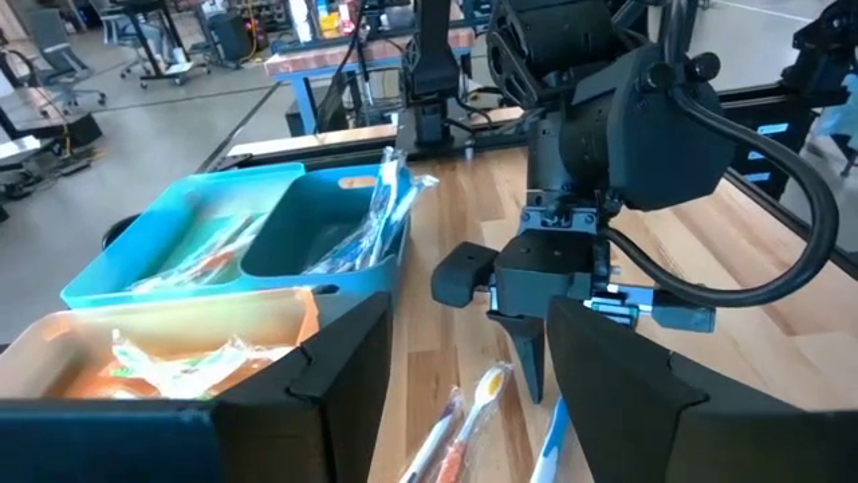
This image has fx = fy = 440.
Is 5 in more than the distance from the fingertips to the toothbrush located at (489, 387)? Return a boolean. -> false
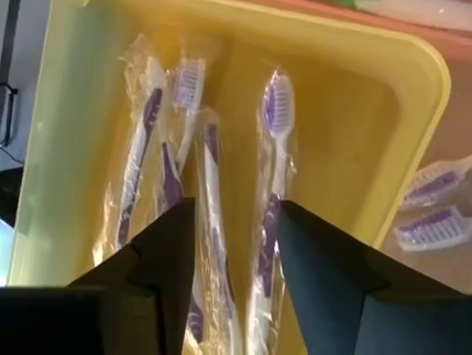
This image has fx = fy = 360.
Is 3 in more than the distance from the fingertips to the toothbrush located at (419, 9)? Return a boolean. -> false
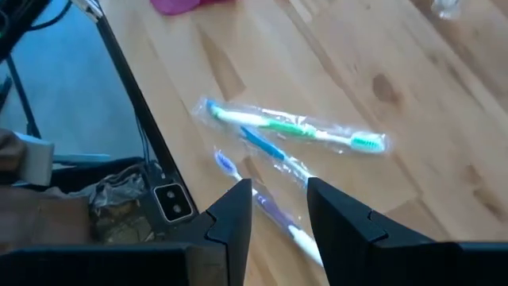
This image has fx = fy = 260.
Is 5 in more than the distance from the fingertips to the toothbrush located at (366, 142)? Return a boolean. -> false
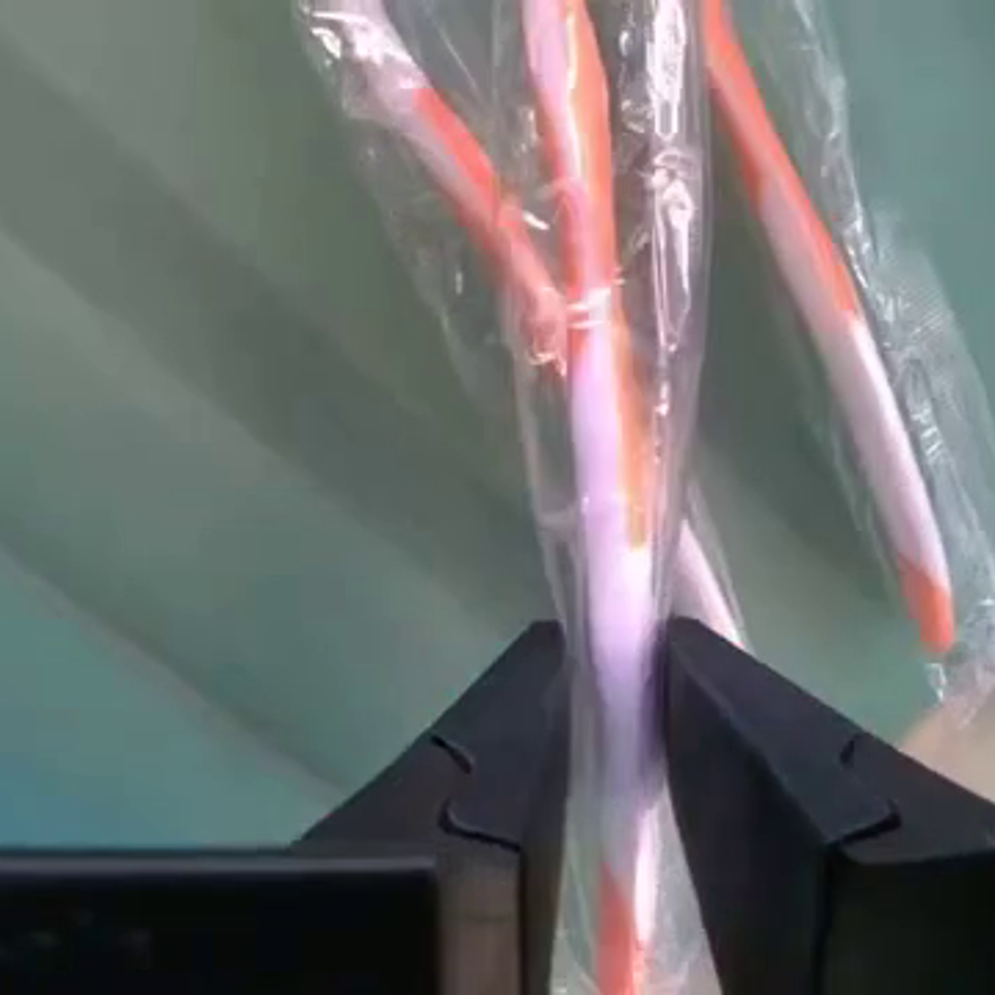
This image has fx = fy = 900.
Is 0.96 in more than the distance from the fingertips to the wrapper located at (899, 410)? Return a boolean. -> false
